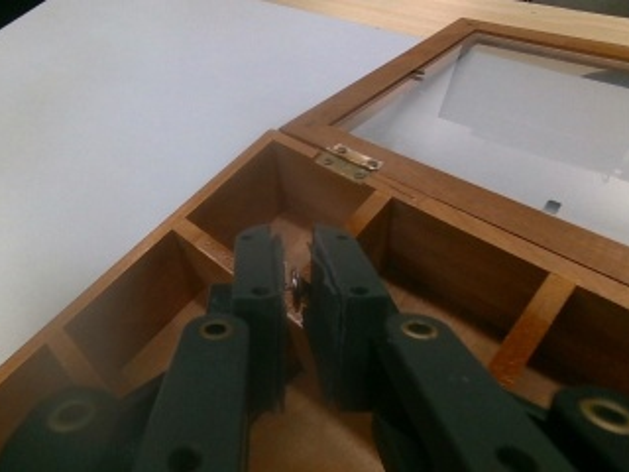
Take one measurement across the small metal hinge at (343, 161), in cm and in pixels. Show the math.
Real size ≈ 2.3 cm
Endpoints: (322, 152), (370, 172)
Size in pixels = √((370 - 322)² + (172 - 152)²) = 52 px
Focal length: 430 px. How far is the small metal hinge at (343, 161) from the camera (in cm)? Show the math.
Depth = focal length · real size / size in pixels = 430 · 2.3 / 52 = 19.0 cm
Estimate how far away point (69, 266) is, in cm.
24.8
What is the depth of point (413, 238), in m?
0.171
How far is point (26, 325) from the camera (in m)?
0.230
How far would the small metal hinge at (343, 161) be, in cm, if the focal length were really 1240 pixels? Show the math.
Depth = focal length · real size / size in pixels = 1240 · 2.3 / 52 = 54.8 cm
